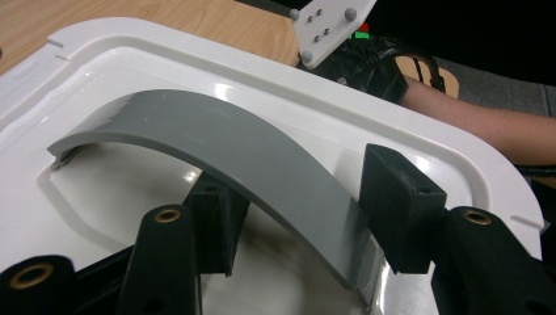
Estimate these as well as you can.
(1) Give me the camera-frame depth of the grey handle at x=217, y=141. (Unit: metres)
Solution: Roughly 0.084 m.
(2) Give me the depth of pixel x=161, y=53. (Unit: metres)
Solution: Roughly 0.161 m.
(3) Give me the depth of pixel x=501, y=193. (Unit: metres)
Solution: Roughly 0.128 m.
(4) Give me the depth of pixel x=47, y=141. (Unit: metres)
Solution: Roughly 0.129 m.
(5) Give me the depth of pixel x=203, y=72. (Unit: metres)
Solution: Roughly 0.160 m.
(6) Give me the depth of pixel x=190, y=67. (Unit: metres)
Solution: Roughly 0.161 m.
